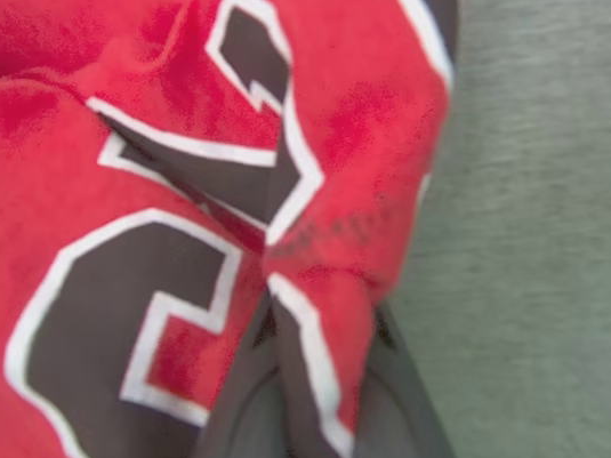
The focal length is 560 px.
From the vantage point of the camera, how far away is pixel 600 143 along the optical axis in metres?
0.110

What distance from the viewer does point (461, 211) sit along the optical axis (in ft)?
0.382

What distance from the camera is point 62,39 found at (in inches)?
4.59

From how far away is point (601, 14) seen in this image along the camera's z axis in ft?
0.357

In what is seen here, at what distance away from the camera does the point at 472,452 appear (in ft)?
0.392

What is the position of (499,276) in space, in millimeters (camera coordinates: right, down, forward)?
(40, 10, 116)

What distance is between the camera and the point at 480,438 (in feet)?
0.390

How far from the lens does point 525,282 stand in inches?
4.50

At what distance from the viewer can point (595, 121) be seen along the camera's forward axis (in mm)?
110

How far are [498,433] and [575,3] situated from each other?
8.9cm

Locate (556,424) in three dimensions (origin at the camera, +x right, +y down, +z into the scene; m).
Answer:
(0.052, 0.040, 0.115)

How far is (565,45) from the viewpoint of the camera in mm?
110

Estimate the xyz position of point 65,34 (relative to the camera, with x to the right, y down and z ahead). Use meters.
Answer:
(-0.049, -0.040, 0.116)
